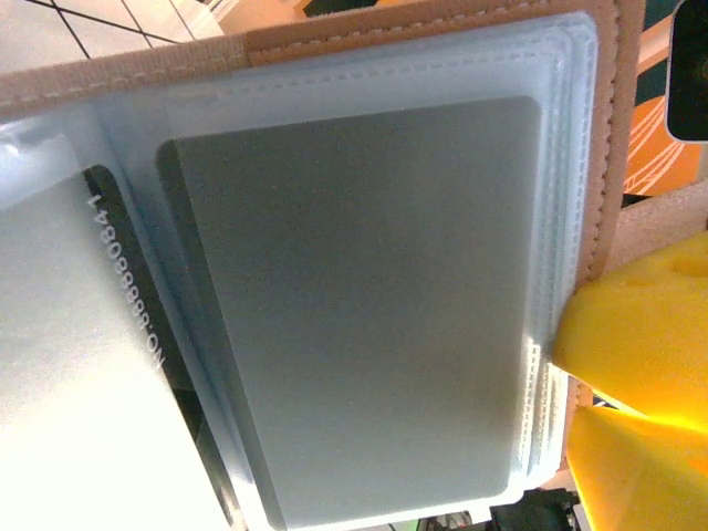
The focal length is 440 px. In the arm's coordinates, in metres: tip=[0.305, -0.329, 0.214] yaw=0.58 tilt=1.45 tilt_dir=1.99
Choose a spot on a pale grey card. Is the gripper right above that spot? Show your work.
Pale grey card: at (354, 311)
Going straight down, the gripper lands at: (358, 427)
Gap right in the image ≈ -0.022 m
Gap up in the image ≈ 0.007 m
Image right, in the arm's axes = (cos(yaw), sin(yaw)) = (cos(0.58), sin(0.58)) = (0.836, 0.548)
Image up, in the arm's axes = (-sin(yaw), cos(yaw)) = (-0.548, 0.836)
Move = gap right × image right + gap up × image up = -0.022 × (0.836, 0.548) + 0.007 × (-0.548, 0.836) = (-0.022, -0.006) m
Goal = tip + move = (0.305, -0.329) + (-0.022, -0.006) = (0.283, -0.335) m
Distance to move = √((-0.022)² + (-0.006)²) = 0.023 m
Lined up (within 0.02 m)? 0.023 ≥ 0.02, so no
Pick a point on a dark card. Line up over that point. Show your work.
Dark card: at (128, 277)
Going straight down, the gripper lands at: (358, 427)
Gap right in the image ≈ -0.054 m
Gap up in the image ≈ 0.005 m
Image right, in the arm's axes = (cos(yaw), sin(yaw)) = (cos(0.58), sin(0.58)) = (0.836, 0.548)
Image up, in the arm's axes = (-sin(yaw), cos(yaw)) = (-0.548, 0.836)
Move = gap right × image right + gap up × image up = -0.054 × (0.836, 0.548) + 0.005 × (-0.548, 0.836) = (-0.048, -0.025) m
Goal = tip + move = (0.305, -0.329) + (-0.048, -0.025) = (0.257, -0.354) m
Distance to move = √((-0.048)² + (-0.025)²) = 0.054 m
Lined up already (within 0.02 m)? 0.054 ≥ 0.02, so no
